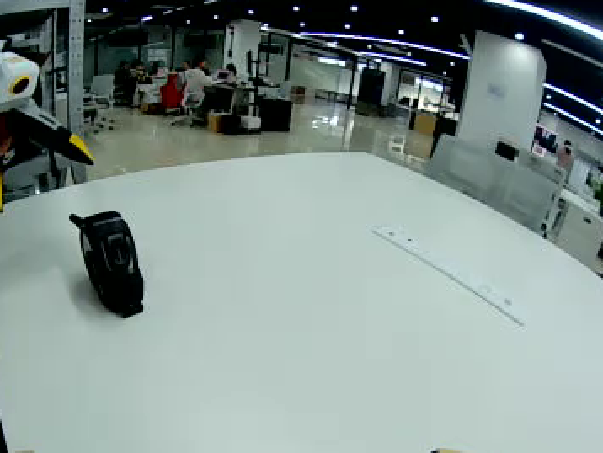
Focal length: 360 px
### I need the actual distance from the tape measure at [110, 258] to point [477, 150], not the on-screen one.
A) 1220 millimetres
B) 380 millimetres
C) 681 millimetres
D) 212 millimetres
A) 1220 millimetres

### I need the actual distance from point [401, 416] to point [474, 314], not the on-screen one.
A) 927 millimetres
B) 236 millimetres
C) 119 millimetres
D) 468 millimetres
B) 236 millimetres

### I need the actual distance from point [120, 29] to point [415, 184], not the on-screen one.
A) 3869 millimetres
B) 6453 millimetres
B) 6453 millimetres

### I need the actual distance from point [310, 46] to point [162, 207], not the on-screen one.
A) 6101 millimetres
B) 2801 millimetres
A) 6101 millimetres

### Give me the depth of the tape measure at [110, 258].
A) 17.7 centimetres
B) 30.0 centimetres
B) 30.0 centimetres

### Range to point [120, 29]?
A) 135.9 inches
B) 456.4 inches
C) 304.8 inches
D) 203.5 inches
D) 203.5 inches

